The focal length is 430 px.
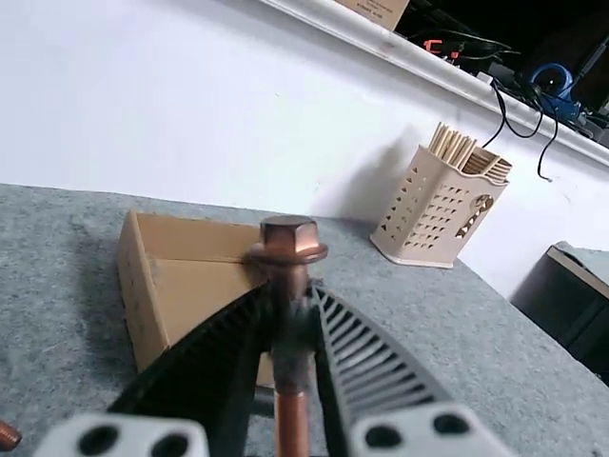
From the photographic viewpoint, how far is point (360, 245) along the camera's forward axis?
0.63 metres

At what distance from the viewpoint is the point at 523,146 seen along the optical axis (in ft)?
2.47

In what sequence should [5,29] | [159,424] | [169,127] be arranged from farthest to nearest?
[169,127] > [5,29] > [159,424]

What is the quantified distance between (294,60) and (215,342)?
441 millimetres

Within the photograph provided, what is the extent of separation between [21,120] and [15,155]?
0.04m

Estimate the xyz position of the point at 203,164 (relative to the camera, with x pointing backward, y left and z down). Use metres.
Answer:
(-0.508, 0.120, -0.075)

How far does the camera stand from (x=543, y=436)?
0.41 meters

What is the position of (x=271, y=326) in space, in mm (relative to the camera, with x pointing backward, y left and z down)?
(-115, 9, 26)

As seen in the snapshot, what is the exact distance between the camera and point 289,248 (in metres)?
0.11

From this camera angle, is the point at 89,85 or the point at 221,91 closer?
the point at 89,85

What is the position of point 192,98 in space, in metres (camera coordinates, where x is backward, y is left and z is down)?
(-0.457, 0.119, -0.137)

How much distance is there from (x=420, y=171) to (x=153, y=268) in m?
0.37

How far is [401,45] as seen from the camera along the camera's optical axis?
509 mm

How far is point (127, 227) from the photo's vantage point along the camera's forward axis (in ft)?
1.18

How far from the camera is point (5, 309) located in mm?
296

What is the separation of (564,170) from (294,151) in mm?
607

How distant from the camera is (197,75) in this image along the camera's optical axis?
1.462ft

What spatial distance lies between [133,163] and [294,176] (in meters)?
0.21

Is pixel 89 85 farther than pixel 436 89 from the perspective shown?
No

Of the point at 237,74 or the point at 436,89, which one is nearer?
the point at 237,74

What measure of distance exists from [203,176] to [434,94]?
1.144 ft

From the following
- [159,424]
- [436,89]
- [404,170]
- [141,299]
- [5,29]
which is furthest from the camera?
[404,170]

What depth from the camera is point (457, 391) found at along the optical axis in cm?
42.1
